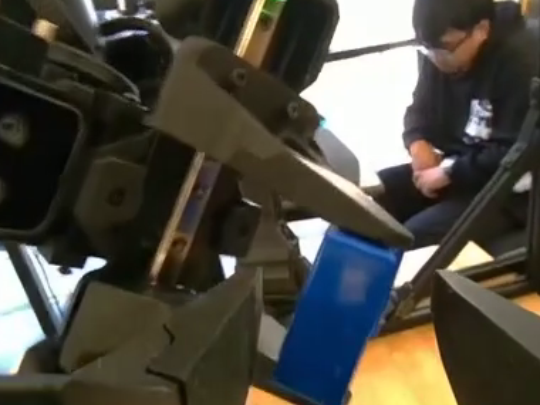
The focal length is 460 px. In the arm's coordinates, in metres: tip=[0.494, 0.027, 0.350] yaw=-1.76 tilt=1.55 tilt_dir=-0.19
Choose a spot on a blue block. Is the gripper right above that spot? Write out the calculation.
Blue block: pixel (334, 319)
Where the gripper would land: (345, 288)
Gap right in the picture ≈ -0.003 m
Gap up in the picture ≈ -0.015 m
Picture right, in the arm's axes = (cos(yaw), sin(yaw)) = (cos(-1.76), sin(-1.76)) = (-0.188, -0.982)
Picture up, in the arm's axes = (-sin(yaw), cos(yaw)) = (0.982, -0.188)
Move = gap right * picture right + gap up * picture up = -0.003 * (-0.188, -0.982) + (-0.015) * (0.982, -0.188) = (-0.014, 0.006) m
Target = tip + move = (0.494, 0.027) + (-0.014, 0.006) = (0.480, 0.033) m
Distance to move = sqrt((-0.014)^2 + 0.006^2) = 0.015 m
Lined up (within 0.02 m)? 0.015 < 0.02, so yes
